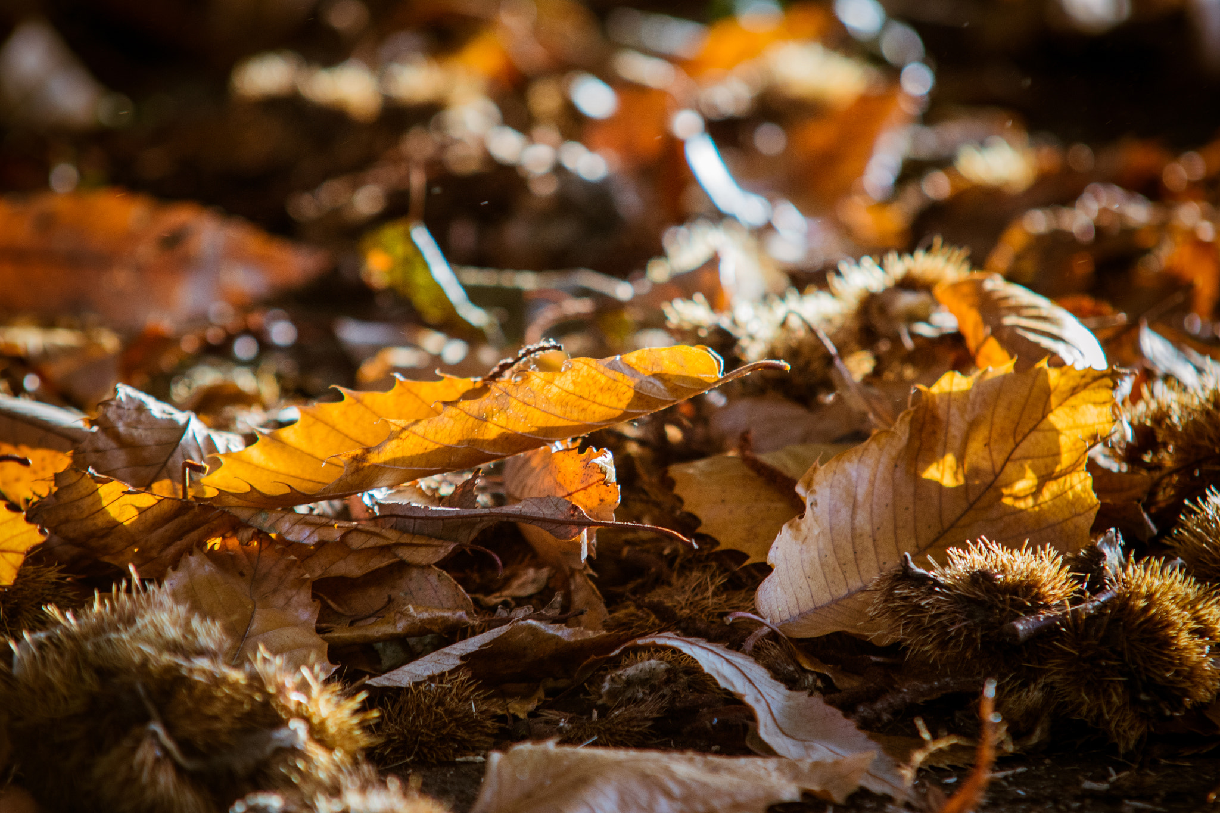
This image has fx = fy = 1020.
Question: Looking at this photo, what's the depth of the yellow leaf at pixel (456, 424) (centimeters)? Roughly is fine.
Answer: 24 centimetres

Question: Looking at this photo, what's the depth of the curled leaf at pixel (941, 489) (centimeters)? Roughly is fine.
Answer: 25 centimetres

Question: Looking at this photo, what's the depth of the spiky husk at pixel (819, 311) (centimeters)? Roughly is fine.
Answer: 33 centimetres

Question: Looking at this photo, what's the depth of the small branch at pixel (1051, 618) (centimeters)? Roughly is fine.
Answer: 22 centimetres

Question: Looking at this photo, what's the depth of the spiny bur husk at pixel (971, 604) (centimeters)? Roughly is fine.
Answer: 22 centimetres

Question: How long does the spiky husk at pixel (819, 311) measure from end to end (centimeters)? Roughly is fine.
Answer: 9 centimetres

